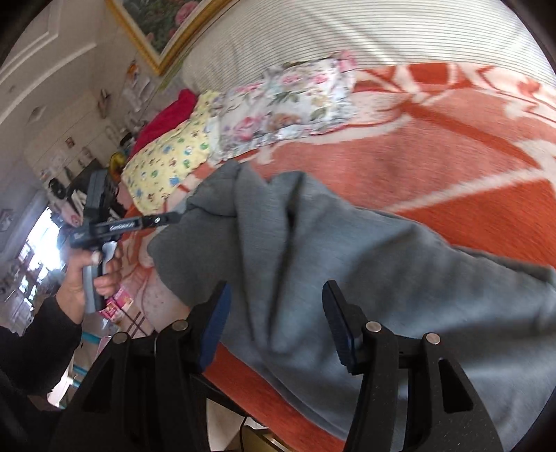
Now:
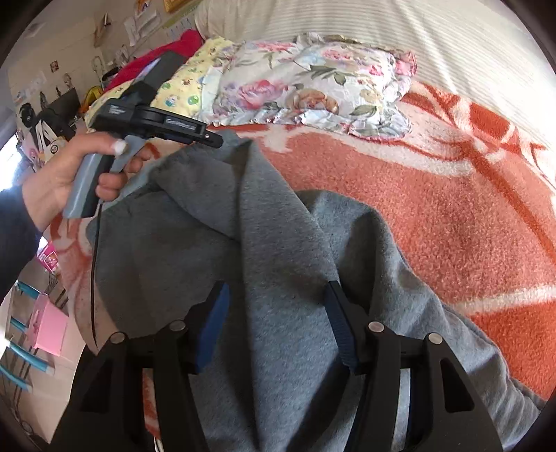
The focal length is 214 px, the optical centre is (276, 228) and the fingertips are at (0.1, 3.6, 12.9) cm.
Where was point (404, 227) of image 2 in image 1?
[344, 179]
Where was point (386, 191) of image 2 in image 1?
[332, 162]
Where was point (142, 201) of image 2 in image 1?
[185, 217]
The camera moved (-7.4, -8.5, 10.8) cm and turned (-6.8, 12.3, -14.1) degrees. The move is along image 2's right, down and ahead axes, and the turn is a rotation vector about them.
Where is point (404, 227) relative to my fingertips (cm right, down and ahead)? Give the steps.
In image 1: (344, 179)
Lens distortion: too large to triangulate
Estimated depth ≈ 18.4 cm
Right of the camera ≈ 12.7 cm
Down from the camera ≈ 0.0 cm
From the fingertips = (right, down, depth) - fingertips = (12.7, 0.0, 18.4) - (0.1, 3.6, 12.9) = (12.6, -3.6, 5.5) cm
Between the fingers? no
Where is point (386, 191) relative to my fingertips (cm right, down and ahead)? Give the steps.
In image 1: (332, 162)
Lens distortion: too large to triangulate
Estimated depth ≈ 21.4 cm
Right of the camera ≈ 12.4 cm
Down from the camera ≈ -4.1 cm
From the fingertips = (right, down, depth) - fingertips = (12.4, -4.1, 21.4) - (0.1, 3.6, 12.9) = (12.3, -7.7, 8.5) cm
Between the fingers? no
